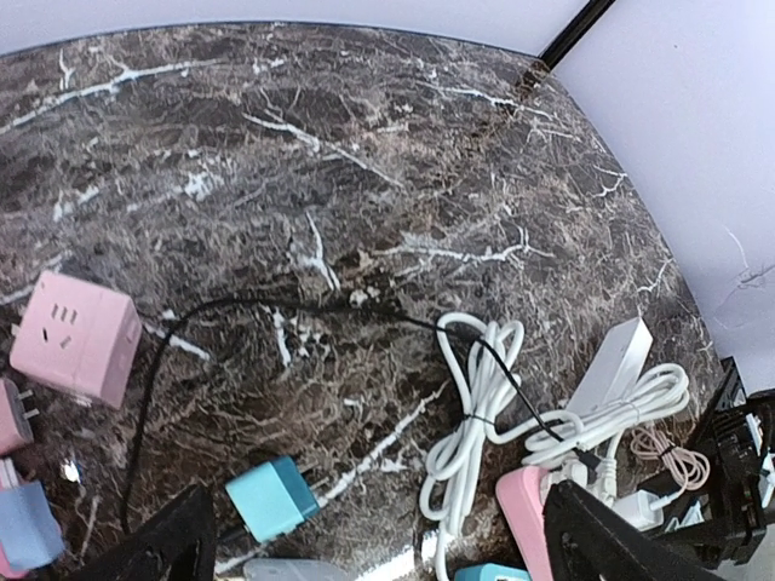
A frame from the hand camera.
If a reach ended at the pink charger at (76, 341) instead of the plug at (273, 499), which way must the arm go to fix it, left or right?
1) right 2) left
1

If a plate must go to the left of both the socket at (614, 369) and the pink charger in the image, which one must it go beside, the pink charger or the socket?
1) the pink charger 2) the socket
1

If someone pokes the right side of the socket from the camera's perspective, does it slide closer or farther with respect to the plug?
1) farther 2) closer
2

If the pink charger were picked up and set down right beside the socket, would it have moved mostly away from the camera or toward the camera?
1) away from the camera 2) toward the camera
1

